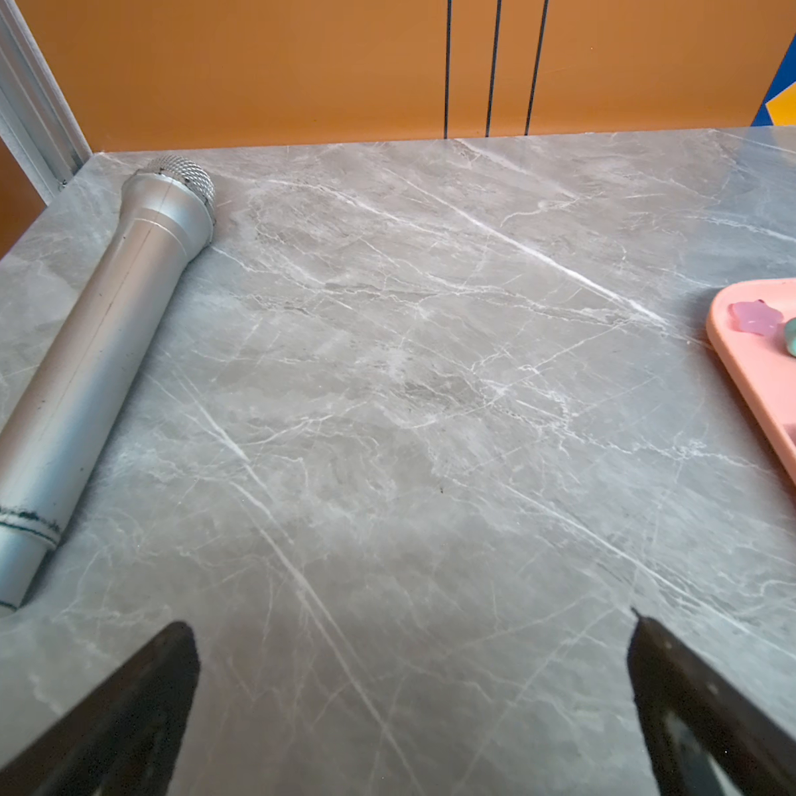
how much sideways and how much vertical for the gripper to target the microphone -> 134 millimetres to the left, 9 millimetres up
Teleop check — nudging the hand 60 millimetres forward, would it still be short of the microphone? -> yes
